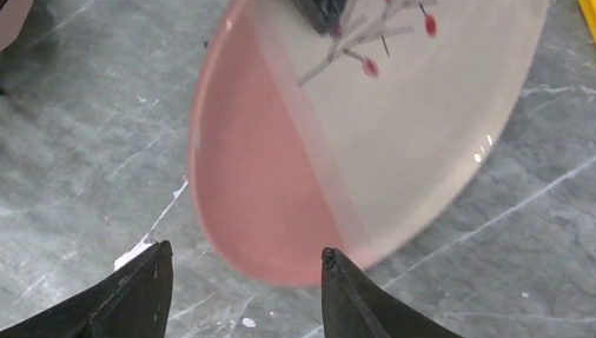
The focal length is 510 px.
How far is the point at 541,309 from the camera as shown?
32.0cm

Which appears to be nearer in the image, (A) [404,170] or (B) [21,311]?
(A) [404,170]

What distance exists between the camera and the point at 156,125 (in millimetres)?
327

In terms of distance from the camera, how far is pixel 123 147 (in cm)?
32.5

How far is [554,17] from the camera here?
349 mm

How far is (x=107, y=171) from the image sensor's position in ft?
1.056

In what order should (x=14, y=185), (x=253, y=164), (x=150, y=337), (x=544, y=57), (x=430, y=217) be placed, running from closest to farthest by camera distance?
(x=150, y=337)
(x=253, y=164)
(x=430, y=217)
(x=14, y=185)
(x=544, y=57)

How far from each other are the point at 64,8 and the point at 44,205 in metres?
0.132

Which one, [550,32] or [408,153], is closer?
[408,153]

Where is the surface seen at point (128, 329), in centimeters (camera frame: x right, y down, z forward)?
(-3.4, 3.2, 10.0)

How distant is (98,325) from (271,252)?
0.156m

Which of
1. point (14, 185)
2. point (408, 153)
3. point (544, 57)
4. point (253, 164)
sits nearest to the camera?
point (253, 164)

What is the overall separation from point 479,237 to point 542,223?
0.040 metres

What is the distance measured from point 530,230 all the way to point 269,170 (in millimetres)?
199

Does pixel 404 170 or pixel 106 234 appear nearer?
pixel 404 170

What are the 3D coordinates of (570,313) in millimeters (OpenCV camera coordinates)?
(167, 90, 321)

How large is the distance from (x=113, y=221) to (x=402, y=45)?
0.206 meters

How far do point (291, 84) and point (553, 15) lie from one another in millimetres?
236

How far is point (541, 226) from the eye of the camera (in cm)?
32.8

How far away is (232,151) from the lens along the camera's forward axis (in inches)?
7.71

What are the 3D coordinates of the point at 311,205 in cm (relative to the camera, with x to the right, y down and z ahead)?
(0.6, 1.7, 23.8)

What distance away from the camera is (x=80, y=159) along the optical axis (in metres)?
0.322

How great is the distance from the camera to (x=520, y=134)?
1.103 feet
